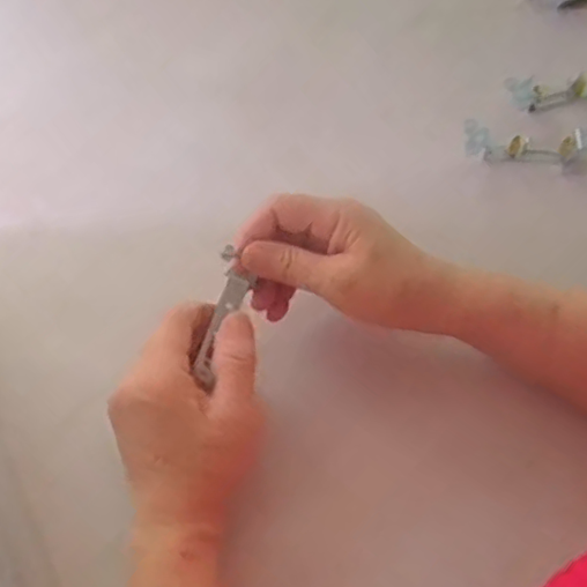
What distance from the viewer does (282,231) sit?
1.398ft

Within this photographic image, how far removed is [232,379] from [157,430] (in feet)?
0.17

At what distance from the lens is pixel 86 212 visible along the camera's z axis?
57.3 cm

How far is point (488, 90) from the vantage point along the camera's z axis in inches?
22.40

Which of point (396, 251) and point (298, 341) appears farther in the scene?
point (298, 341)

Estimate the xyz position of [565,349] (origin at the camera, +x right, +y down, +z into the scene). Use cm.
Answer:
(16.8, 3.5, 41.8)

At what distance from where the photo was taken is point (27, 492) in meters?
0.45

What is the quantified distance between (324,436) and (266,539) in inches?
3.02

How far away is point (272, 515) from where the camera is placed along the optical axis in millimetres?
447

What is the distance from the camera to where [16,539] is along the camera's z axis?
1.413ft

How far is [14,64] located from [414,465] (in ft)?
1.68

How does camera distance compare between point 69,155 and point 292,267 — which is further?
point 69,155

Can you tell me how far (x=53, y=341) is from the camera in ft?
1.65

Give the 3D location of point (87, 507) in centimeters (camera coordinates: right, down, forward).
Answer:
(-13.7, 14.2, 45.1)

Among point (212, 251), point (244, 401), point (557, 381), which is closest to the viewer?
point (244, 401)

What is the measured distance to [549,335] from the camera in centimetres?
41.7

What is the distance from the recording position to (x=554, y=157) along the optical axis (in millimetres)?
546

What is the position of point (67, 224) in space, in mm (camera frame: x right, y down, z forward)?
(-186, -56, 566)

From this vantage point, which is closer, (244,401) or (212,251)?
(244,401)

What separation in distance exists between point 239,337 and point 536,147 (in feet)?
1.01

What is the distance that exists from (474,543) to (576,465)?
0.08 meters

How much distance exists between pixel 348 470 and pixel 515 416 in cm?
11.7

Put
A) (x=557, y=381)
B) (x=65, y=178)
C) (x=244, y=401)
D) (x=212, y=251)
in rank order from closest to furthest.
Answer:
(x=244, y=401)
(x=557, y=381)
(x=212, y=251)
(x=65, y=178)
